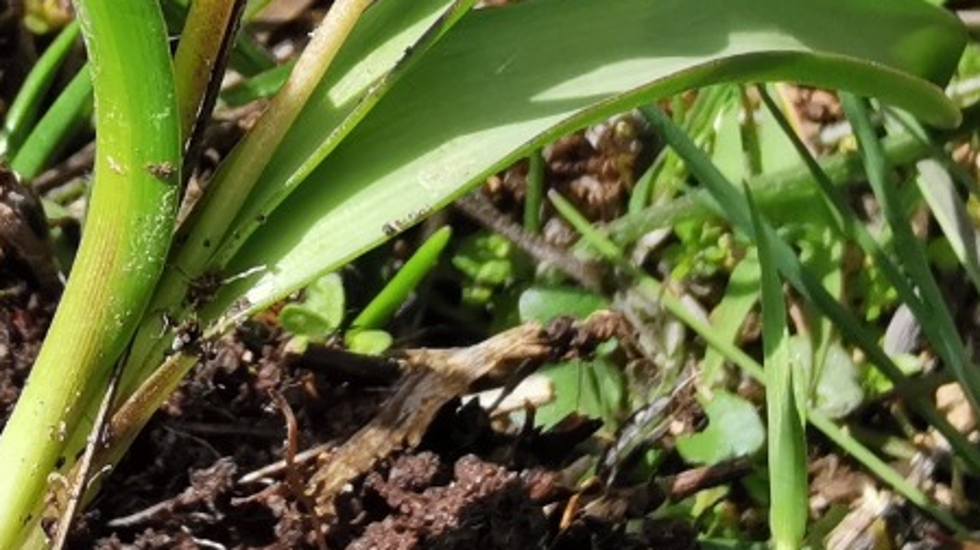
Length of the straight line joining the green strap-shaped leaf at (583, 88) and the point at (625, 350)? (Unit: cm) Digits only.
6.0

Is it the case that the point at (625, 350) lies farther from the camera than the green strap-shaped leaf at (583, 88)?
Yep.

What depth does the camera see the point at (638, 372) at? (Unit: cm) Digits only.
29.4

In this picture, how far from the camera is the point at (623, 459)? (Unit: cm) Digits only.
28.7

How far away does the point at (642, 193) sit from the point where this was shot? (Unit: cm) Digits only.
30.7

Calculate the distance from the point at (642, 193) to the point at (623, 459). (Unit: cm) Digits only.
3.4

